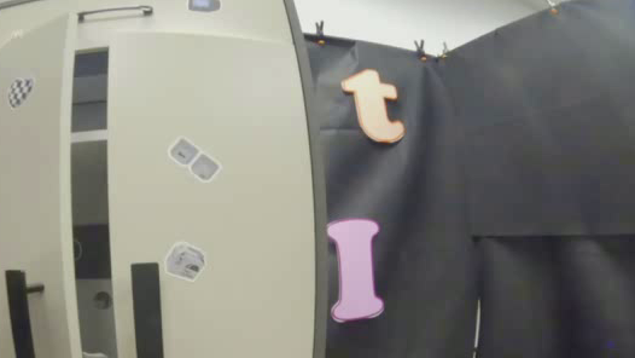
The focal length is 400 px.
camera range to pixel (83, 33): 0.467 m
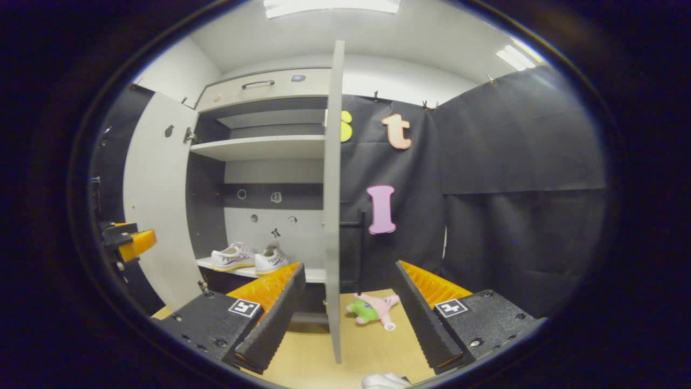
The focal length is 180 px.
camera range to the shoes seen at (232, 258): 0.426 m
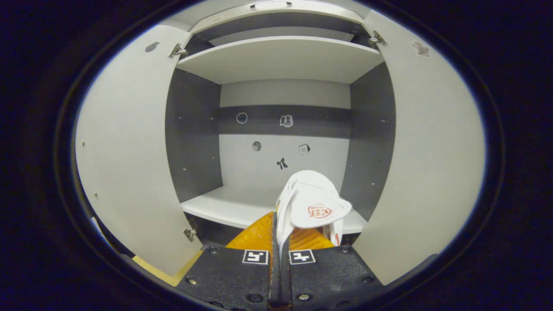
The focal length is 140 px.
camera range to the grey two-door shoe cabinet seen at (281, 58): 0.263 m
